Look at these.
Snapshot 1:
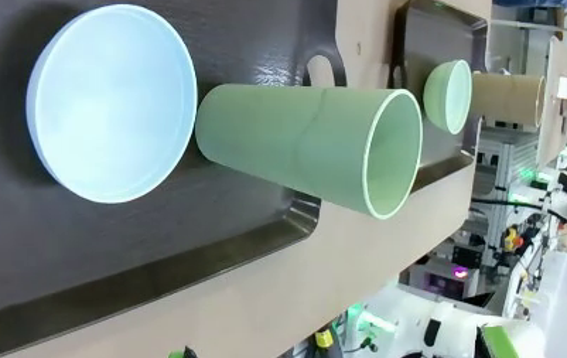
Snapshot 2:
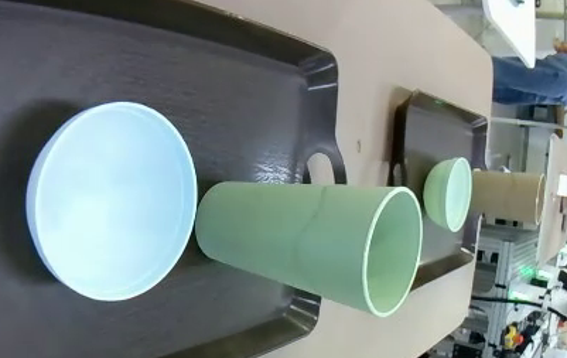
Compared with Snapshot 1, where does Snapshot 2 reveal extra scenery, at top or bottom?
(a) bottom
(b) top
b
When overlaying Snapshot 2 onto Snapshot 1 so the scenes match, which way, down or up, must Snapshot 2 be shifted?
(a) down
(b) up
b
